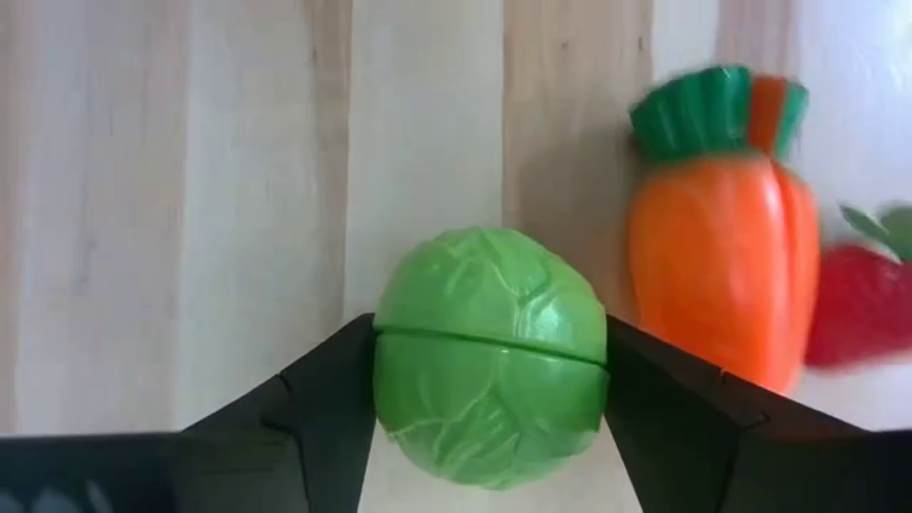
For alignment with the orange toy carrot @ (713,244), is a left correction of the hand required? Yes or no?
No
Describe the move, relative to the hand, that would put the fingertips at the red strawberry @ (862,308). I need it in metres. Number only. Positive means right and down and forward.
0.089, -0.005, 0.005
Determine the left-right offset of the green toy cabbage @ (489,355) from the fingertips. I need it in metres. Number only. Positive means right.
-0.004
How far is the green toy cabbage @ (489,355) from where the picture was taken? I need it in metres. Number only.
0.082
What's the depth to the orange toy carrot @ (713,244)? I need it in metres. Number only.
0.099
